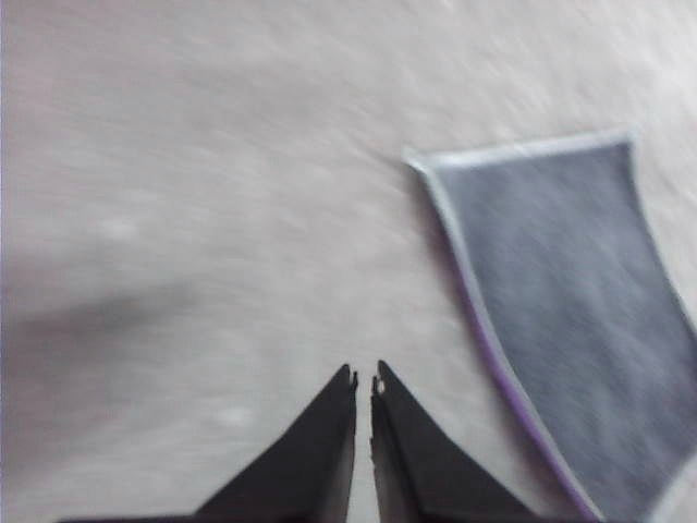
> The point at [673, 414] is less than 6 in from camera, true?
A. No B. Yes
A
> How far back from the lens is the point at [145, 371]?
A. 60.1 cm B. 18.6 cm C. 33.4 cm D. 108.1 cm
B
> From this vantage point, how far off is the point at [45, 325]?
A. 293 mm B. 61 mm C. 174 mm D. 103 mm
C
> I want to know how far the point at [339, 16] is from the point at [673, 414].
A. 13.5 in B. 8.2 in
A
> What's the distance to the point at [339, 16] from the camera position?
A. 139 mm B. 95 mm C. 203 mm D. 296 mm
D
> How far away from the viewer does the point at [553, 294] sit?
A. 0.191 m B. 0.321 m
B
